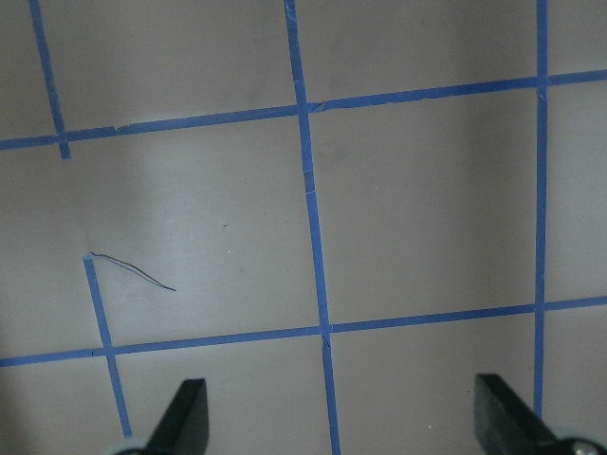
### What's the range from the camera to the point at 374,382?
Somewhere near 50.9 centimeters.

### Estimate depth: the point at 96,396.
Close to 51.3 centimeters.

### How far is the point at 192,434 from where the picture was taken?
The point at 192,434 sits about 12.6 centimeters away.

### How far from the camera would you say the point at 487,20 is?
Close to 42.2 centimeters.

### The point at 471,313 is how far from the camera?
About 49.0 centimeters.

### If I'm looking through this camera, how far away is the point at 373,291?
The point at 373,291 sits about 48.4 centimeters away.

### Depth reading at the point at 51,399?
It's roughly 51.4 centimeters from the lens.

